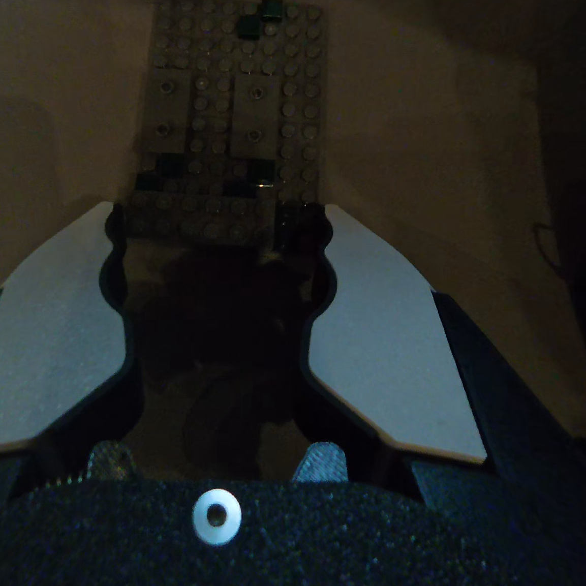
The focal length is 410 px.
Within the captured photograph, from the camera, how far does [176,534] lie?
0.051 meters

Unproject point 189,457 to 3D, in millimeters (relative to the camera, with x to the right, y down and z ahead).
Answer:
(-35, 52, 138)

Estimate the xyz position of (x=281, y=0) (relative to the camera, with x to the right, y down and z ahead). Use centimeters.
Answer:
(-0.5, -11.3, 14.5)

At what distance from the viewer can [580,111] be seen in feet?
0.547

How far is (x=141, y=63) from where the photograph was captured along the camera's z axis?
0.139 metres

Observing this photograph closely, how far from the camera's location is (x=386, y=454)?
69 millimetres

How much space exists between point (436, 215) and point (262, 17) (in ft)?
0.325

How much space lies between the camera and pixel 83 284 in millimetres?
84

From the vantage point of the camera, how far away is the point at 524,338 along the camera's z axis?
0.519 ft

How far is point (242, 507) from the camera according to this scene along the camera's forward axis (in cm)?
5.4

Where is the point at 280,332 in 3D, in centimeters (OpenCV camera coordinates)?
(-0.6, 1.2, 14.4)

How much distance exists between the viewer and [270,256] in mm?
145

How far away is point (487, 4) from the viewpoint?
0.163 metres
